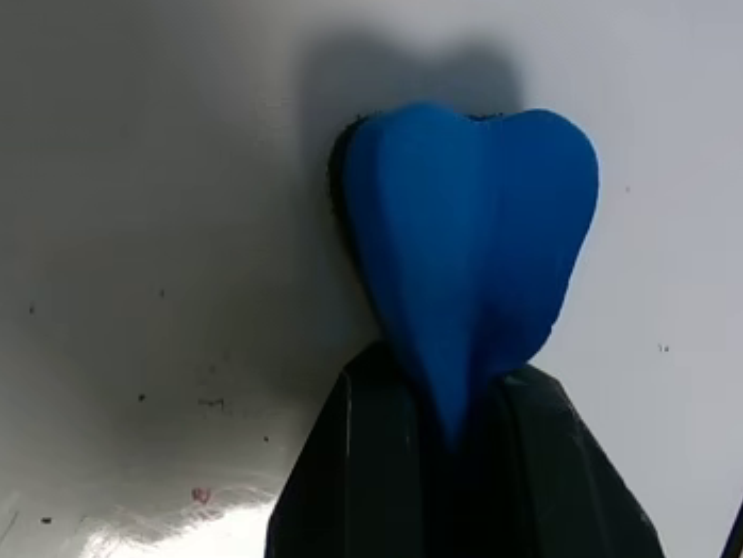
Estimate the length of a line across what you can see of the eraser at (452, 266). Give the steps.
Real size: about 3.3 cm
Edge pixels: (373, 299), (594, 209)
Size in the image = sqrt((594 - 373)^2 + (299 - 209)^2) = 239 px
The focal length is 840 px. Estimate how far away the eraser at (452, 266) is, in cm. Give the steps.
Depth = focal length * real size / size in the image = 840 * 3.3 / 239 = 11.6 cm
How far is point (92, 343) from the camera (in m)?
0.12
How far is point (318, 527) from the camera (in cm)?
8.5
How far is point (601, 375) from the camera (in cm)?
16.5
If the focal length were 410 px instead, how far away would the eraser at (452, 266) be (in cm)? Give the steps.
Depth = focal length * real size / size in the image = 410 * 3.3 / 239 = 5.7 cm
